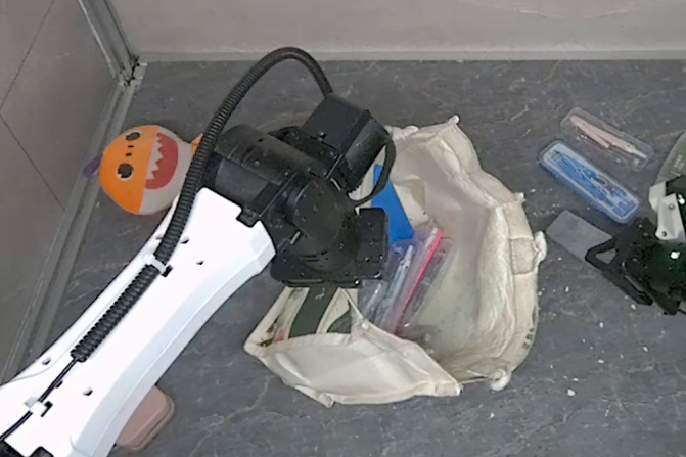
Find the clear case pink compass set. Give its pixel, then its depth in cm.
(615, 140), 111.6 cm
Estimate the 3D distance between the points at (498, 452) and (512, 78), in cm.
57.6
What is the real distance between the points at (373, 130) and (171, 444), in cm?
50.6
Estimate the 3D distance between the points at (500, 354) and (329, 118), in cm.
36.7
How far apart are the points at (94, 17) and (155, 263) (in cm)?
83.6
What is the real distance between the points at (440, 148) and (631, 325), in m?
0.344
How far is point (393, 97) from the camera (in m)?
1.182
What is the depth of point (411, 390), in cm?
75.0
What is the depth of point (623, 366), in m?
0.905
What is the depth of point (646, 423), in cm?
86.4
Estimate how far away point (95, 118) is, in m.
1.220
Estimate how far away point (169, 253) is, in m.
0.463
